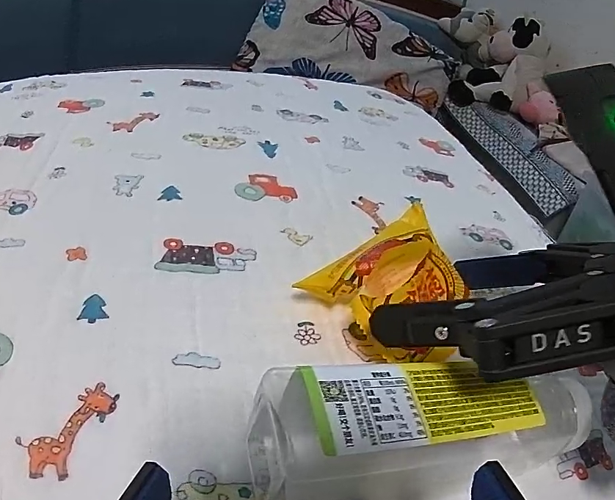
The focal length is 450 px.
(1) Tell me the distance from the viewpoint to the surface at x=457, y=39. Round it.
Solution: 51 inches
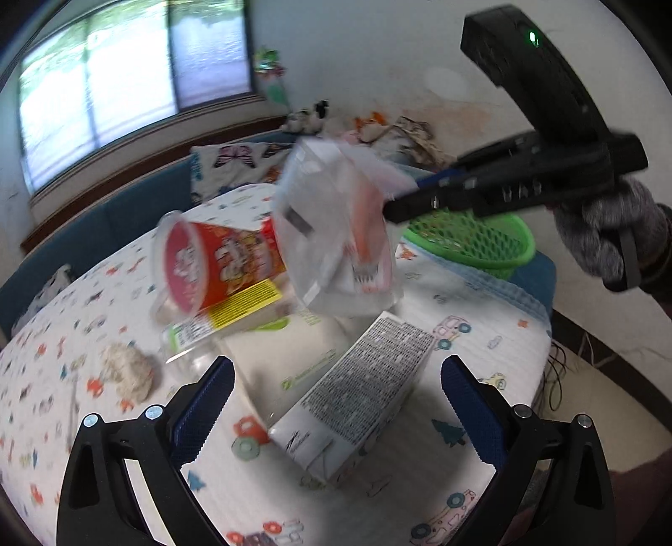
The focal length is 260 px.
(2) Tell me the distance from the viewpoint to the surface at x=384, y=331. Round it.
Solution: 6 inches
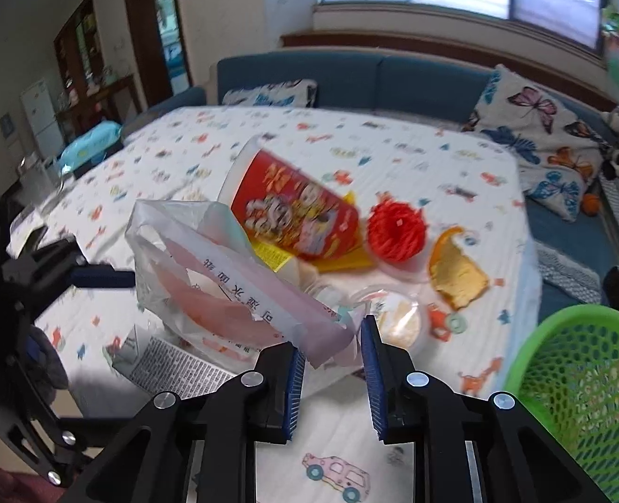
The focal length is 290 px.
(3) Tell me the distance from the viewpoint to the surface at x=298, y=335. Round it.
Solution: 4 inches
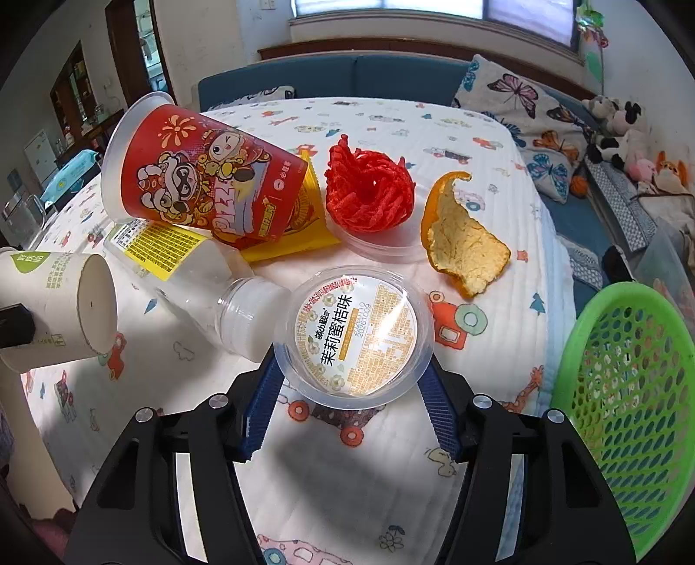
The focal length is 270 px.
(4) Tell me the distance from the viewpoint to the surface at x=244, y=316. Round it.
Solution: 4 inches
